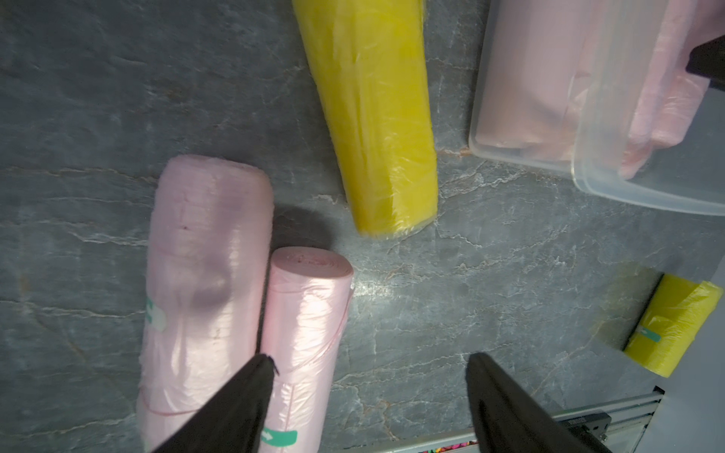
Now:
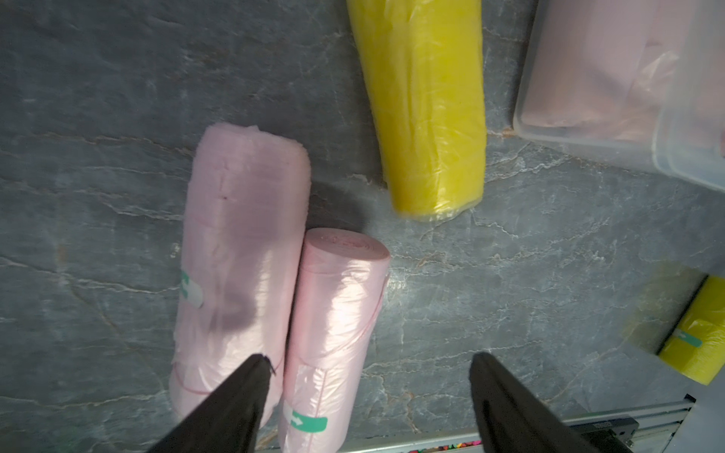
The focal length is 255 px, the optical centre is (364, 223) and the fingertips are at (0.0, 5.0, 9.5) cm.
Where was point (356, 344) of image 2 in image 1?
[322, 358]
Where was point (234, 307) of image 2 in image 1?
[197, 330]
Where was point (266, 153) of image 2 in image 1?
[225, 184]
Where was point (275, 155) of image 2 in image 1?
[234, 186]
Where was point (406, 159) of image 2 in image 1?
[361, 184]
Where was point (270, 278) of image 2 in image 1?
[234, 300]
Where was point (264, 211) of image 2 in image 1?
[225, 238]
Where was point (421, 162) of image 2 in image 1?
[374, 186]
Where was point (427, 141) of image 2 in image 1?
[379, 168]
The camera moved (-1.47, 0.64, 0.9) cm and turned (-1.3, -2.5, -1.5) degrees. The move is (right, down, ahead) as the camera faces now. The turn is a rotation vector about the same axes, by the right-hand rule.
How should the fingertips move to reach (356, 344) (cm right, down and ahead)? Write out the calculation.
Match in image 1: (322, 358)
Lens distortion: small
With the camera's turn undone = (322, 358) rotated by (1.3, 2.5, 1.5) degrees = (330, 349)
Parallax in x = 330 − 356 = -26 px
Pixels from centre = 330 − 364 = -34 px
Depth = (focal length × move right − pixels from centre × move ahead) / parallax = (255 × (-1.47) − (-34) × 0.9) / (-26) = (-374.85 − (-30.6)) / (-26) = -344.25 / (-26) = 13.2 cm
Right of the camera ≈ -0.5 cm
Down from the camera ≈ 5.9 cm
Offset = (right, down, depth) − fingertips = (-0.5, 5.9, 13.2) − (0.0, 5.0, 9.5) = (-0.5, 0.9, 3.7) cm
Between the fingers? no
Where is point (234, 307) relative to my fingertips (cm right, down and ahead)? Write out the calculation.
Match in image 1: (197, 330)
Lens distortion: small
With the camera's turn undone = (197, 330) rotated by (1.3, 2.5, 1.5) degrees = (211, 316)
Parallax in x = 211 − 234 = -23 px
Pixels from centre = 211 − 364 = -153 px
Depth = (focal length × move right − pixels from centre × move ahead) / parallax = (255 × (-1.47) − (-153) × 0.9) / (-23) = (-374.85 − (-137.7)) / (-23) = -237.15 / (-23) = 10.3 cm
Right of the camera ≈ -5.3 cm
Down from the camera ≈ 3.2 cm
Offset = (right, down, depth) − fingertips = (-5.3, 3.2, 10.3) − (0.0, 5.0, 9.5) = (-5.3, -1.8, 0.8) cm
Between the fingers? no
